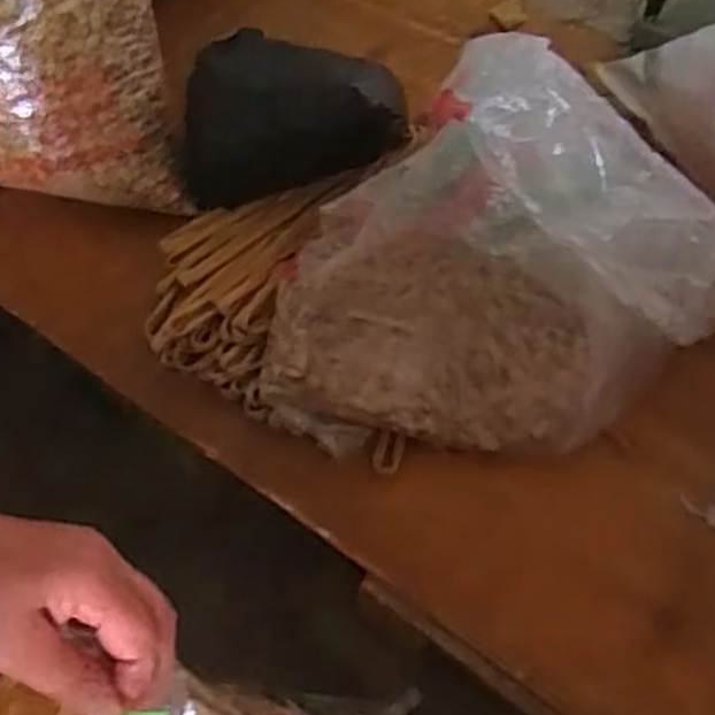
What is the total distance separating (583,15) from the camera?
1434mm

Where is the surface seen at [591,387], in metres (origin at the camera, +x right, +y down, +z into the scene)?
(0.254, 0.026, 1.046)

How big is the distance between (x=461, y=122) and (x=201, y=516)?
0.65 metres

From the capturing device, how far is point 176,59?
5.277 ft

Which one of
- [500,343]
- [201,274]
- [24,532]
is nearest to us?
[24,532]

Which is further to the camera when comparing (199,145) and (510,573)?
(199,145)

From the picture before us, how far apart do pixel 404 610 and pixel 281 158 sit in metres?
0.58

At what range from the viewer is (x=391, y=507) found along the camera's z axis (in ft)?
3.54

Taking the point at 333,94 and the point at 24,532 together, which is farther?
the point at 333,94

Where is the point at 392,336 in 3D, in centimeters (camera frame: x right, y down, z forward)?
(3.8, -3.0, 107.5)

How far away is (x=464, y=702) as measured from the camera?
1.16 meters

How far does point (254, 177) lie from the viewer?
122.9 centimetres

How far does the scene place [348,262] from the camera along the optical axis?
108.6cm

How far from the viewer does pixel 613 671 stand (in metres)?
1.01

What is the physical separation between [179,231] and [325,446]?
1.224ft

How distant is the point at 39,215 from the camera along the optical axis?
121.8 cm

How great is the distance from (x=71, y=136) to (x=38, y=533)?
0.86 metres

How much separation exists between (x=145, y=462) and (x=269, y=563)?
22.0cm

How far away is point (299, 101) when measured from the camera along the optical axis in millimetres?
1154

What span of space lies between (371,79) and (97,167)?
1.272 ft

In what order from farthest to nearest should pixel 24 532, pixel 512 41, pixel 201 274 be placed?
1. pixel 201 274
2. pixel 512 41
3. pixel 24 532

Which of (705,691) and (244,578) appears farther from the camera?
(244,578)

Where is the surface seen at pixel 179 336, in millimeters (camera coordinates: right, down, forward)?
(-222, -30, 1115)
